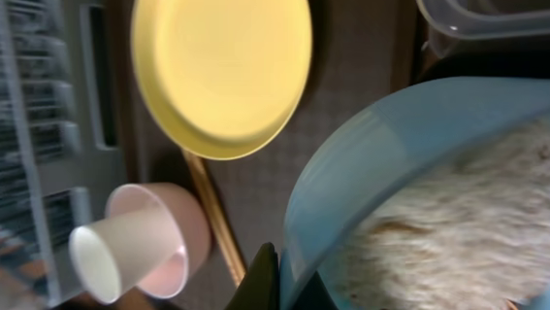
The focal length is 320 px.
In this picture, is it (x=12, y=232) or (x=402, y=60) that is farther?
(x=12, y=232)

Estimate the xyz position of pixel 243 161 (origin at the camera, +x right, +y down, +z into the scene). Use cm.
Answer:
(-2.8, 0.6, 28.5)

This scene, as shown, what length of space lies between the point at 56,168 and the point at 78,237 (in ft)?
0.24

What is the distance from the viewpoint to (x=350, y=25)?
0.697 ft

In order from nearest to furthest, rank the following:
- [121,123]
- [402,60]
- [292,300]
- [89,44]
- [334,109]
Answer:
[292,300], [402,60], [334,109], [89,44], [121,123]

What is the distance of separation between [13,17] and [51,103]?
0.248 ft

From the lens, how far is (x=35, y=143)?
29.5 centimetres

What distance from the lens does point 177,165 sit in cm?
33.1

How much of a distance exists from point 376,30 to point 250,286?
190mm

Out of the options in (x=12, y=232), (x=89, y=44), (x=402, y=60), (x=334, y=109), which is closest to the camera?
(x=402, y=60)

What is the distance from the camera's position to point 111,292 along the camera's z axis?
0.29 meters

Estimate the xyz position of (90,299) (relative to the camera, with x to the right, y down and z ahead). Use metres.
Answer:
(-0.294, 0.231, 0.503)

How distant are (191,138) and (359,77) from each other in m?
0.16

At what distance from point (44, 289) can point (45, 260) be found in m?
0.07

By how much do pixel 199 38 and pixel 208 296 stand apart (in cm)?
27.1

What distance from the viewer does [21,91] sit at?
279mm

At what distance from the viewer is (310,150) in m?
0.25

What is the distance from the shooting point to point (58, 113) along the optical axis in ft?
1.01

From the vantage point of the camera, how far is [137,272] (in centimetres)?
28.9

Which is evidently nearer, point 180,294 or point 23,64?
point 23,64

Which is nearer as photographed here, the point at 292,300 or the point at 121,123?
the point at 292,300

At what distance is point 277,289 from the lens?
7.1 cm

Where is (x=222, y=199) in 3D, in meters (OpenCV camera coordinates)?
(-0.051, 0.044, 0.309)
